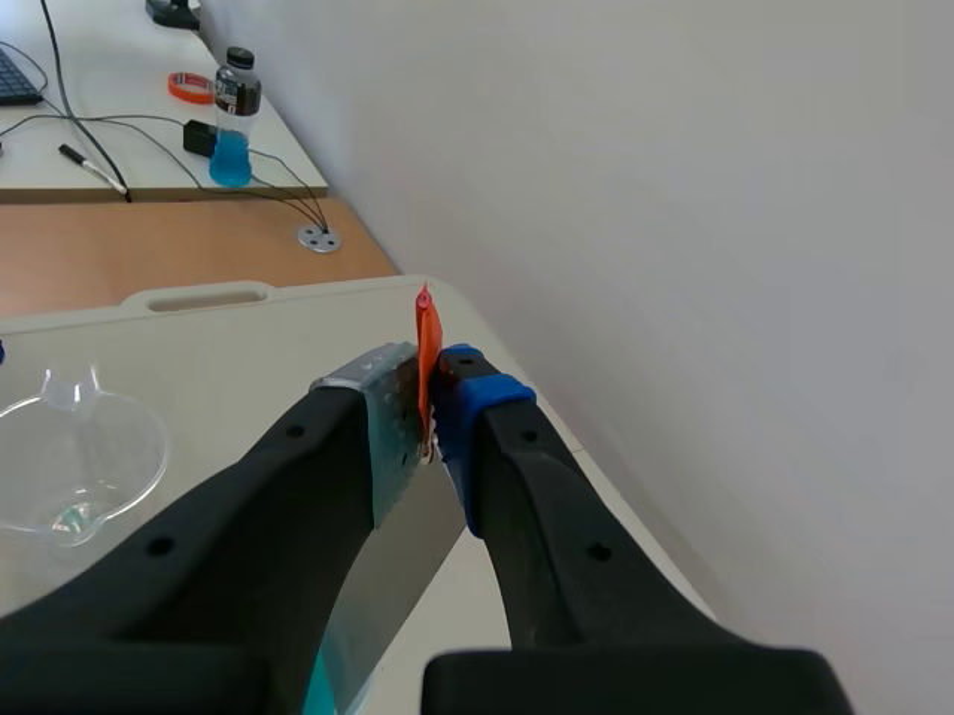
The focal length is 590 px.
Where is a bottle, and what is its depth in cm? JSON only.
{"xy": [236, 82], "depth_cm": 88.7}
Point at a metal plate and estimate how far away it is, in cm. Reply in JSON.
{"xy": [319, 242], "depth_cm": 100.2}
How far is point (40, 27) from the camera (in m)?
1.13
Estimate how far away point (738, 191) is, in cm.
54.2
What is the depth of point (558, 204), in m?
0.71
